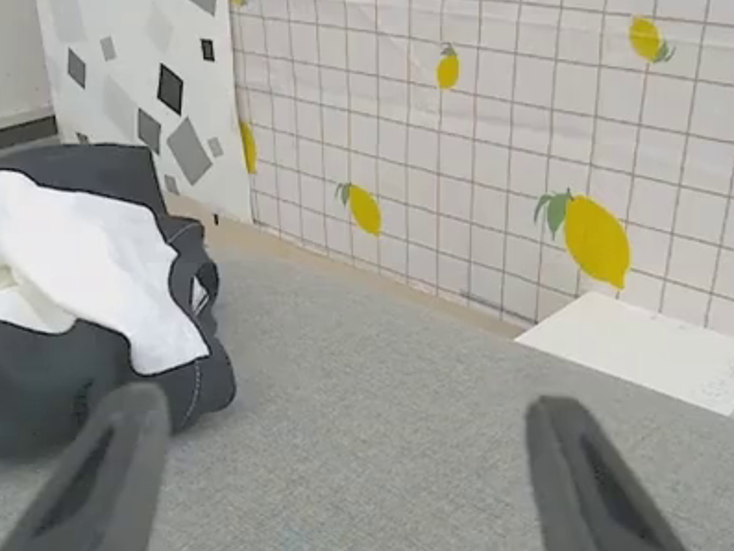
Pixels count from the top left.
By my estimate, the spot at (444, 357) is 47.7 centimeters from the camera.
In camera coordinates, the spot at (348, 440) has a depth of 39.4 centimeters.
The camera is separated from the spot at (635, 267) by 98.5 centimeters.
Looking through the camera, the spot at (294, 465) is about 37.8 centimeters away.
In the real scene, the spot at (444, 357) and the spot at (474, 8) are separated by 63.6 centimeters, point to point.
